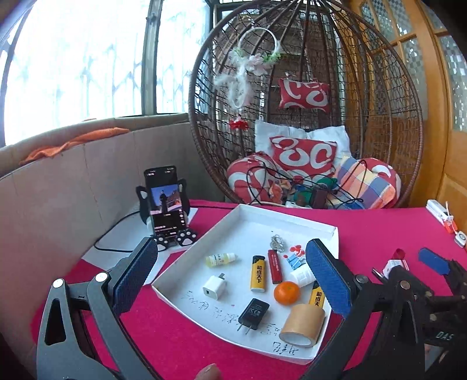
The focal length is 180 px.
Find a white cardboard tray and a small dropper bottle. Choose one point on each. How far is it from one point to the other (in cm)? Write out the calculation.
White cardboard tray: at (251, 216), depth ≈ 44.9 cm
Small dropper bottle: at (220, 259), depth ≈ 30.9 cm
Offset in the image plane ≈ 9.2 cm
Depth offset = 44.9 - 30.9 = 14.0 cm
Total distance = √(offset in the image plane² + depth offset²) = √(9.2² + 14.0²) = 16.8 cm
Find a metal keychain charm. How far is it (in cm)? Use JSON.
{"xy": [277, 243], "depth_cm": 35.3}
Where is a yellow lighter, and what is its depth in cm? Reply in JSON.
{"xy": [257, 273], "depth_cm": 28.1}
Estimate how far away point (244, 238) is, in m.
0.391
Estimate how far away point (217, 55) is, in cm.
59.3
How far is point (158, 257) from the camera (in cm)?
32.8
